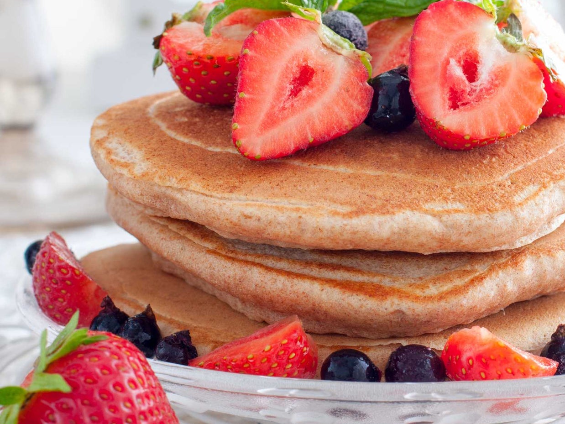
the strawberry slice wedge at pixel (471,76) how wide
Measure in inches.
1.2 in.
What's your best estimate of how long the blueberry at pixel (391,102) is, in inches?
0.6 in.
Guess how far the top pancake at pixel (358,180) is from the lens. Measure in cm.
31.8 cm.
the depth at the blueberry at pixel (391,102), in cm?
32.9 cm.
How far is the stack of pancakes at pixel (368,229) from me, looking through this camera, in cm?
30.5 cm.
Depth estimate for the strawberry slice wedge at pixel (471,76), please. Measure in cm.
32.3 cm.
